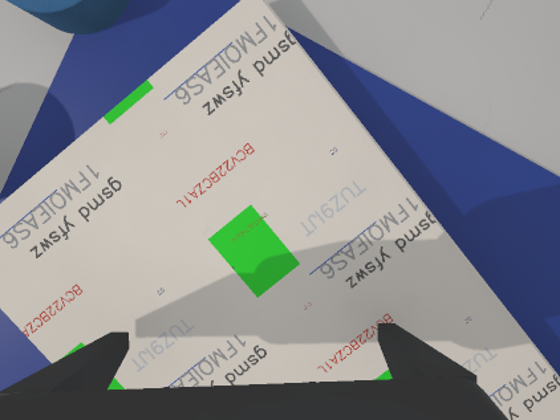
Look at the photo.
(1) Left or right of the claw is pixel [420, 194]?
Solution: right
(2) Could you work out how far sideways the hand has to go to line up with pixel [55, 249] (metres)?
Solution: 0.075 left
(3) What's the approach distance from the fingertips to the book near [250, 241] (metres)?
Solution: 0.007
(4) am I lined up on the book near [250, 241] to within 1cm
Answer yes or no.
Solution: No
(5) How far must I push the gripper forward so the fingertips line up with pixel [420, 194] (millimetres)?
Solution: 22
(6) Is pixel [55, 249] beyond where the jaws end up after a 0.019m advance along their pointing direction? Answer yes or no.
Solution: No
